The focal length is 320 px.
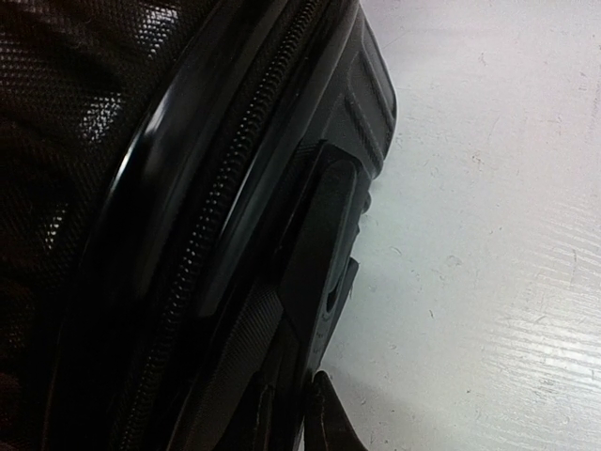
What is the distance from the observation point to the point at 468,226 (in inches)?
5.73

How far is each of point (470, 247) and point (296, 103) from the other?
0.116 meters

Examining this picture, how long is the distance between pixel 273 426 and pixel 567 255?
0.149 metres

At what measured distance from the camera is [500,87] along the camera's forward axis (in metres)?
0.156

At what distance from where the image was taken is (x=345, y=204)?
0.082m

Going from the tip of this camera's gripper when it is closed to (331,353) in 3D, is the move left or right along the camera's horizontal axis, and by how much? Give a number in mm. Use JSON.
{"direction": "right", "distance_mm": 22}

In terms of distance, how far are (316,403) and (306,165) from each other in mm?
63

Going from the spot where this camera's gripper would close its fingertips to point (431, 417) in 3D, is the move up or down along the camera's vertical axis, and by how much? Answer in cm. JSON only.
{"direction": "down", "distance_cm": 4.0}

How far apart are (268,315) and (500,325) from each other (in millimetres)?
110

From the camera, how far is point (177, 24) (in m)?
0.063

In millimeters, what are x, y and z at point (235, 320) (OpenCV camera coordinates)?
(-15, 26, 81)

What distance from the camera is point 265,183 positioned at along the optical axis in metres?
0.078

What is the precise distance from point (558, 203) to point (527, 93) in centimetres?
7.2

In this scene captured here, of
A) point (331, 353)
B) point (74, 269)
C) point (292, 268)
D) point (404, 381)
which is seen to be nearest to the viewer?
point (74, 269)

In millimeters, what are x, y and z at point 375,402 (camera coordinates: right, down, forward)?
(41, 90, 138)

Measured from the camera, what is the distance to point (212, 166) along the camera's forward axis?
72 mm

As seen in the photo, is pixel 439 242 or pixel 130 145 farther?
pixel 439 242

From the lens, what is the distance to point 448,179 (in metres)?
0.158

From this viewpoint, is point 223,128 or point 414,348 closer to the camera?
point 223,128

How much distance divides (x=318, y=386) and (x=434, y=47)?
221 mm

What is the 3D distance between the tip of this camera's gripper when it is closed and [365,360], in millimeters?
70

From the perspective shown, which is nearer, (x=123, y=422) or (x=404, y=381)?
(x=123, y=422)

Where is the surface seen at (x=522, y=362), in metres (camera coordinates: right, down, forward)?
(0.105, 0.065, 0.111)

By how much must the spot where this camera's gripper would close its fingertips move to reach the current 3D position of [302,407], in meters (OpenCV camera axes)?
(0.004, -0.005, -0.021)

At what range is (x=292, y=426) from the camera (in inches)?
2.54

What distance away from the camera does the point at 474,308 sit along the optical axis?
0.131m

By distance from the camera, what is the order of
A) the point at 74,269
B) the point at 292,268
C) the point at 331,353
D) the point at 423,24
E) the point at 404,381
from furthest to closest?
the point at 423,24 > the point at 331,353 > the point at 404,381 > the point at 292,268 > the point at 74,269
